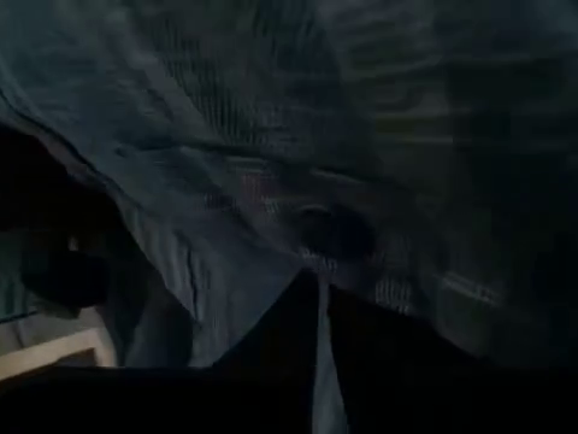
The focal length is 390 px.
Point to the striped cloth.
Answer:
(326, 383)

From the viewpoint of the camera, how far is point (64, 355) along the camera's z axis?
65.8 cm

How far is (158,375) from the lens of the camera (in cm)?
3.4

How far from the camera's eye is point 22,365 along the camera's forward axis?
0.64 meters

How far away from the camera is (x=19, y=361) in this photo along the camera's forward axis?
650 mm
